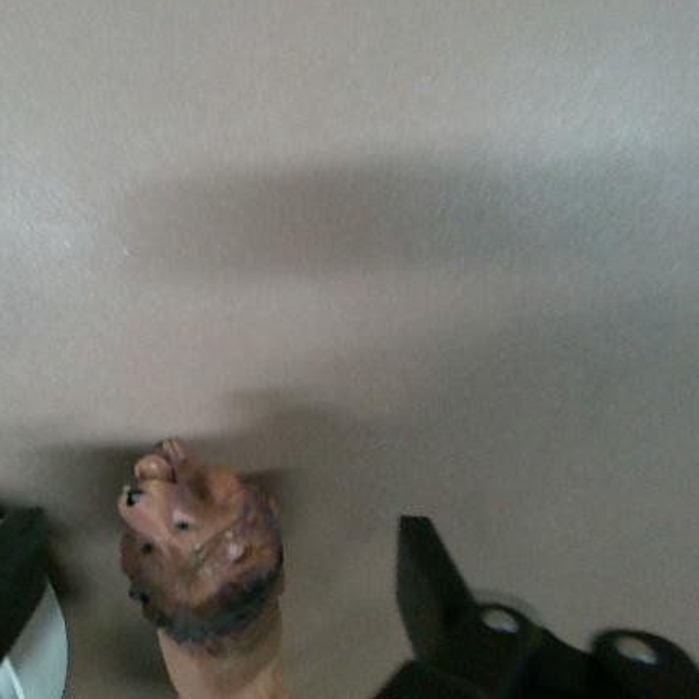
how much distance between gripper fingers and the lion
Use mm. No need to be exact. 47 mm
